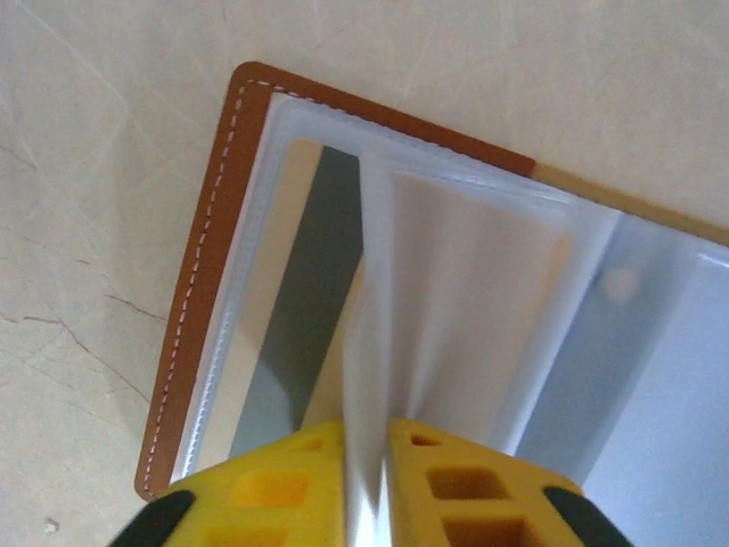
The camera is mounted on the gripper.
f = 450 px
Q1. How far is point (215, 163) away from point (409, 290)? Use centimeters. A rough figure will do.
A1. 5 centimeters

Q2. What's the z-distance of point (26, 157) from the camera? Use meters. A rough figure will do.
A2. The depth is 0.10 meters.

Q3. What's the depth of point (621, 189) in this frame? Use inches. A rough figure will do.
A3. Looks like 3 inches.

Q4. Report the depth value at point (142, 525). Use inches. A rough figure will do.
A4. Close to 2 inches.

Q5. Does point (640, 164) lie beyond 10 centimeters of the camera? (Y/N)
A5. N.

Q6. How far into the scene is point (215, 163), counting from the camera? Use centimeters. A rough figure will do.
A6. I'd estimate 9 centimeters.

